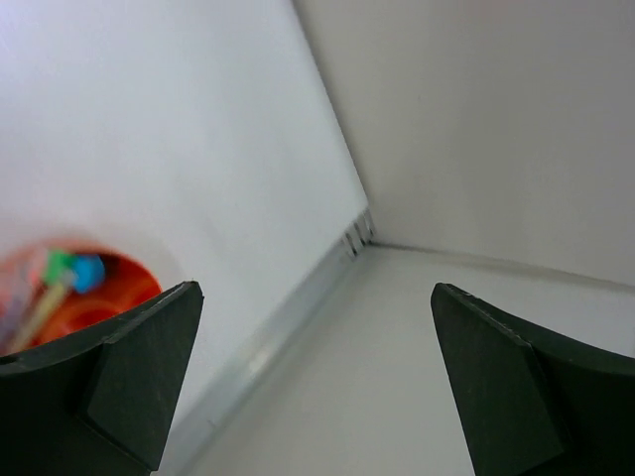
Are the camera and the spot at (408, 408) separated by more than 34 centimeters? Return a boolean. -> True
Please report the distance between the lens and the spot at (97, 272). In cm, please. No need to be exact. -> ~32 centimeters.
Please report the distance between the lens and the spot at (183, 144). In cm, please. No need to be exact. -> ~47 centimeters.
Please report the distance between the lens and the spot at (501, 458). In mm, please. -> ~93 millimeters.
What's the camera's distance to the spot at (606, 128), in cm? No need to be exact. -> ~43 centimeters.
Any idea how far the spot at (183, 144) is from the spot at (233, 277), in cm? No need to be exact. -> ~19 centimeters.
